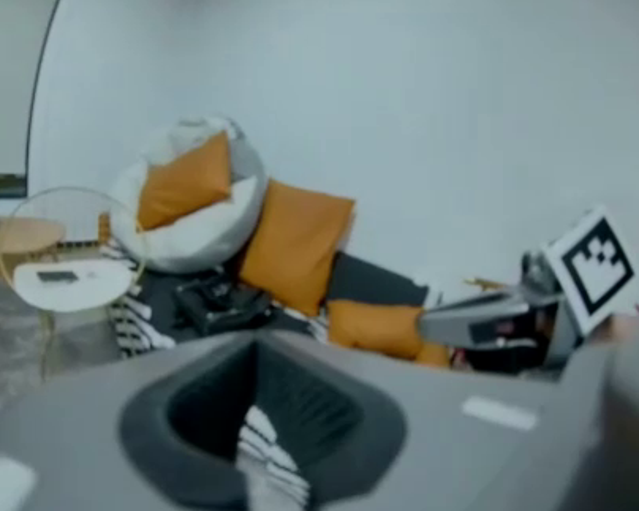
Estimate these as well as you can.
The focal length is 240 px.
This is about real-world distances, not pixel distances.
spatial distance the spot at pixel (158, 7) to the spot at pixel (362, 32): 1719 mm
camera depth of the spot at pixel (451, 65): 770 mm
the spot at pixel (362, 32) compared to the spot at pixel (158, 7), nearer: the spot at pixel (362, 32)
the spot at pixel (366, 192) depth: 1009 mm
the spot at pixel (312, 37) camera depth: 930 mm
